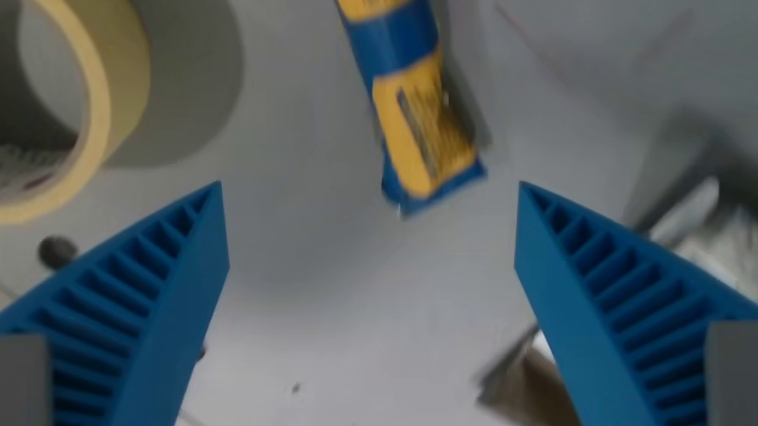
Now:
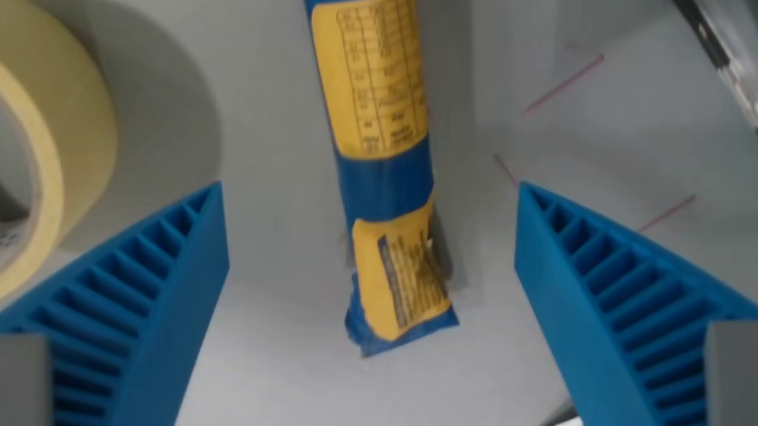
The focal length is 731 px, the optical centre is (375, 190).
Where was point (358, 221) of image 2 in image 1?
[375, 80]
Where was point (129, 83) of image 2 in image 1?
out of view
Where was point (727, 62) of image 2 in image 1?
out of view
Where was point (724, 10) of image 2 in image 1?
out of view
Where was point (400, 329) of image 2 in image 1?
[432, 183]
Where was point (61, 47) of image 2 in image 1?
out of view
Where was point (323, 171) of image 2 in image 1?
[338, 52]
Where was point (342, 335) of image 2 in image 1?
[385, 212]
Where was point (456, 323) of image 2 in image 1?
[484, 174]
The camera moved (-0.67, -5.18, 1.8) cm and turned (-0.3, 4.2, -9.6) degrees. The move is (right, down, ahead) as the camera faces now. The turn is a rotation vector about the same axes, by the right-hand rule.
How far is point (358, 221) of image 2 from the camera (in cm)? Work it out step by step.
Same point in image 1: (375, 80)
Lens distortion: small
With the camera's turn undone = (375, 80) rotated by (0.3, -4.2, 9.6) degrees = (340, 73)
Shift in y = 73 - 221 = -148 px
Pixels from centre = 73 - 190 = -117 px
Depth = (focal length * move down - pixels from centre * move ahead) / shift = (731 * (-5.18) - (-117) * 1.8) / (-148) = (-3786.58 - (-210.6)) / (-148) = -3575.98 / (-148) = 24.2 cm
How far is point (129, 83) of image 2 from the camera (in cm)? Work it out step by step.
Same point in image 1: out of view, so can't triangulate
Depth ~ 25.4 cm
